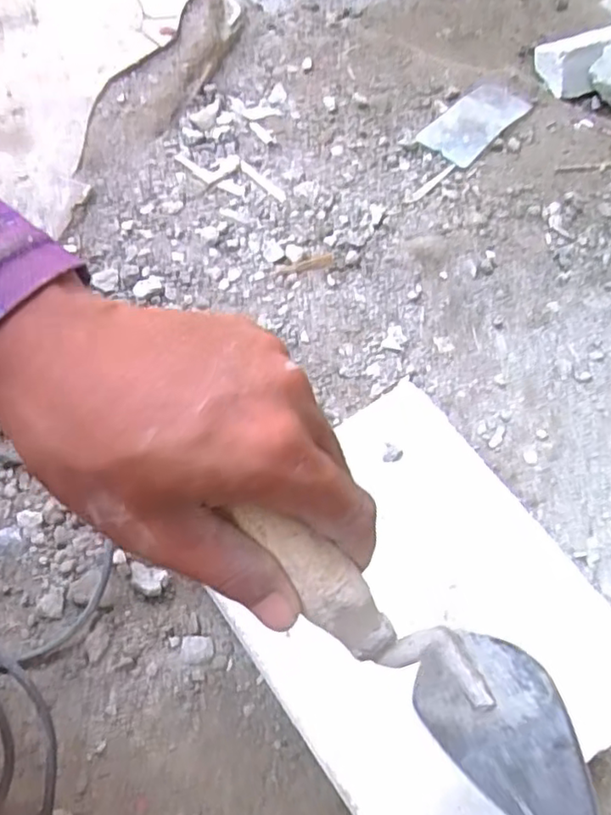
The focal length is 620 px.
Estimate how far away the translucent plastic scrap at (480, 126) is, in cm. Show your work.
Edge pixels: (436, 152), (506, 88)
True size ≈ 10.3 cm
Size in pixels = sqrt((506 - 436)^2 + (152 - 88)^2) = 95 px
Depth = focal length * true size / size in pixels = 620 * 10.3 / 95 = 67.2 cm
